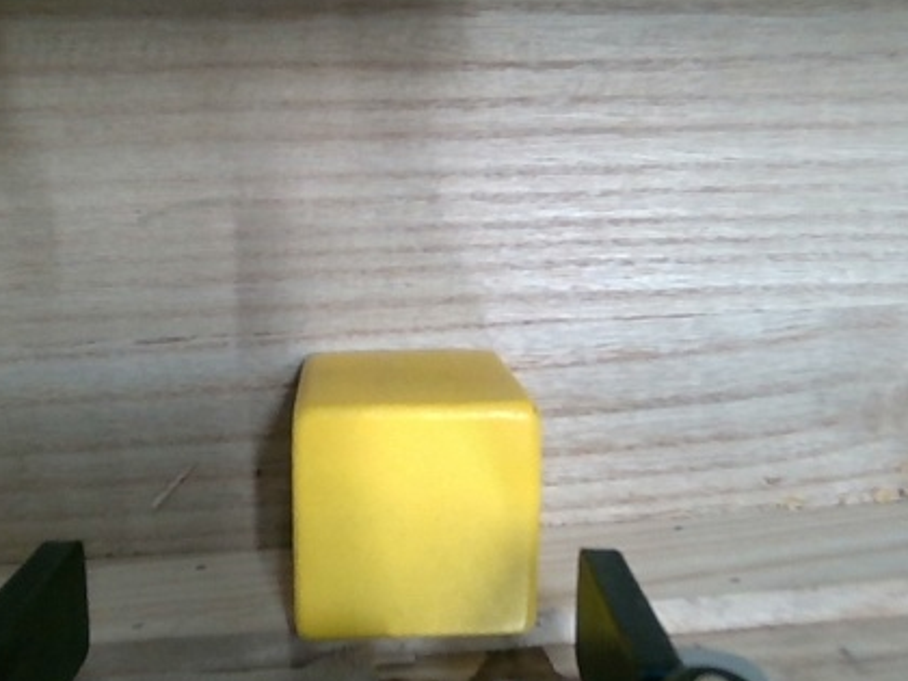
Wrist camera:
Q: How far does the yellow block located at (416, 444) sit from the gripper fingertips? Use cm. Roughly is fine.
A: 3 centimetres
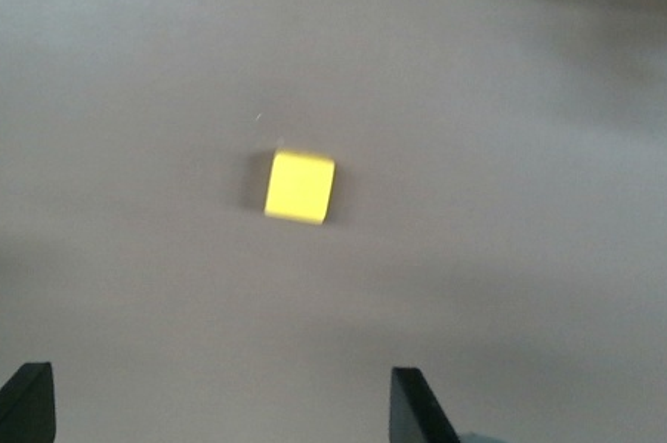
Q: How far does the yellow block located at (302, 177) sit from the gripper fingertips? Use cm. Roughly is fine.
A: 31 centimetres
